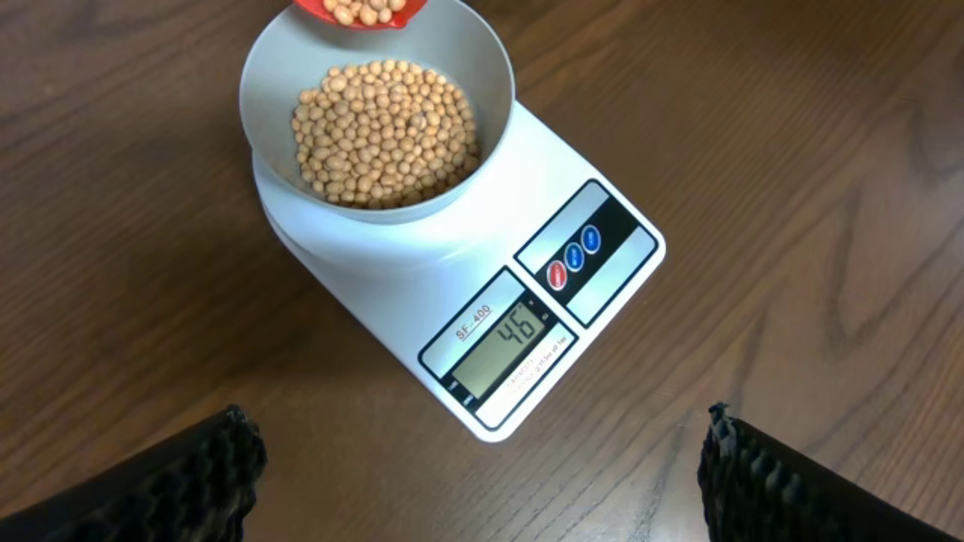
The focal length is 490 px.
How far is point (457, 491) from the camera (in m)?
0.249
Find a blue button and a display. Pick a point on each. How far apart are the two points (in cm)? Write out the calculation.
Blue button: pixel (591, 232), depth ≈ 27.3 cm
Display: pixel (514, 333), depth ≈ 25.5 cm
Offset in the image plane ≈ 7.0 cm
Depth offset = 27.3 - 25.5 = 1.8 cm
Total distance = √(offset in the image plane² + depth offset²) = √(7.0² + 1.8²) = 7.2 cm
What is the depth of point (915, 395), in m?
0.283
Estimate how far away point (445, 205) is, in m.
0.235
